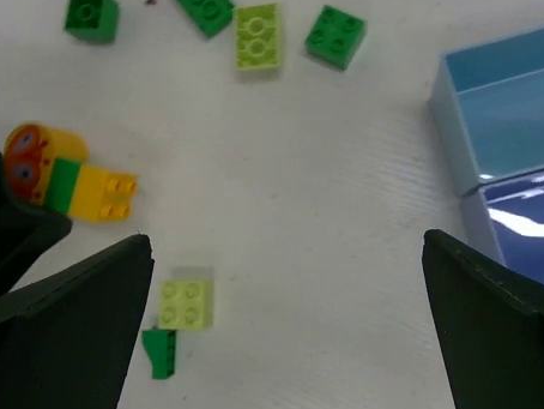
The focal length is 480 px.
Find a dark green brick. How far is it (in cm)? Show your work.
Location: (337, 34)
Edges: (323, 60), (346, 14)
Apparent span = sqrt((346 - 323)**2 + (60 - 14)**2) = 51 px
Real span ~ 3.4 cm
Distance = focal length * real span / apparent span = 480 * 3.4 / 51 = 32.0 cm
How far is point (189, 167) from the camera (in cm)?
34.6
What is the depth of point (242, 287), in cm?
32.6
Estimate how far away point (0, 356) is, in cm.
7.6
